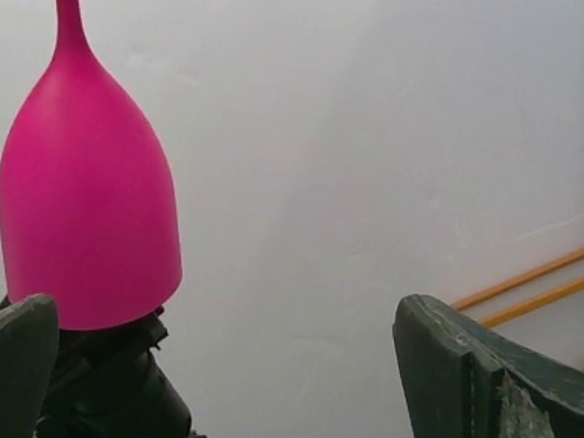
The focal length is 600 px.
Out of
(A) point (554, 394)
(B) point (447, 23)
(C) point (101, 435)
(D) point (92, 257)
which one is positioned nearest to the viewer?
(A) point (554, 394)

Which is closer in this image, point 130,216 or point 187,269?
point 130,216

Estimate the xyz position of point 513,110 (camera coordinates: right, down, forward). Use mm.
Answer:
(249, -123, 693)

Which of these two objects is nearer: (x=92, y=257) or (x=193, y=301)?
(x=92, y=257)

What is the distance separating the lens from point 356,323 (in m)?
0.718

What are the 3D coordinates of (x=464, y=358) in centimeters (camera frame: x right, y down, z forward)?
(3.0, 2.4, 10.5)

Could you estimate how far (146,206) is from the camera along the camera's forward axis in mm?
247

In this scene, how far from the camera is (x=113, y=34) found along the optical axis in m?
0.686

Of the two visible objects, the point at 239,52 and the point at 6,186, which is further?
the point at 239,52

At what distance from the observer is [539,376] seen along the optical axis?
0.300ft

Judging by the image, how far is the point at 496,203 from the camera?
2.308ft

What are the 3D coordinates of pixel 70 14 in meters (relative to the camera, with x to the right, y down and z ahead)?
(-0.084, -0.077, 0.223)

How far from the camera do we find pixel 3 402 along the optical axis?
110 millimetres

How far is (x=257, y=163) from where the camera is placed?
2.298ft

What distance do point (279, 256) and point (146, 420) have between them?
36.8 cm

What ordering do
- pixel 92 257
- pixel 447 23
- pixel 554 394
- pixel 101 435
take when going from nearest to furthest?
1. pixel 554 394
2. pixel 92 257
3. pixel 101 435
4. pixel 447 23

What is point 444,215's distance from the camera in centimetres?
70.5

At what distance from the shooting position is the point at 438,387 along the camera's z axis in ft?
0.390

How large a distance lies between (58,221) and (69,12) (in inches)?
3.14

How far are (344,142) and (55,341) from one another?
1.898 feet

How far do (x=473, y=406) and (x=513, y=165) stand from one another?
64.5cm

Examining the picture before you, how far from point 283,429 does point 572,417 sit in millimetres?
702

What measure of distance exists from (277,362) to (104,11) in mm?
461
